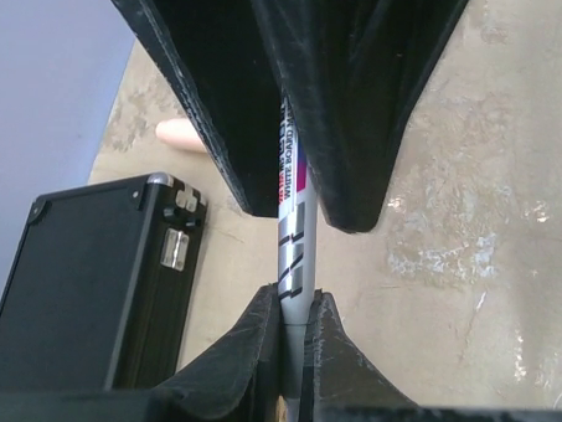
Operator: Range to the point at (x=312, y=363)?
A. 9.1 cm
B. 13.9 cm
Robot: A
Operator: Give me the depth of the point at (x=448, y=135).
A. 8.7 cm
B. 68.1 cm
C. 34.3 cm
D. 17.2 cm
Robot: C
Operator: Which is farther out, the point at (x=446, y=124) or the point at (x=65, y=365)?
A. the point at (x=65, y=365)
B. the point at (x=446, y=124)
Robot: A
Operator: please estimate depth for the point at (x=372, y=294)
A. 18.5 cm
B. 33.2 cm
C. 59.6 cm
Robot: B
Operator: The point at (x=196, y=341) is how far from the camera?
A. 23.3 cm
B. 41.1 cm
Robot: B
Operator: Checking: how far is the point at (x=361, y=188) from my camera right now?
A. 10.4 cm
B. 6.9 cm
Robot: A
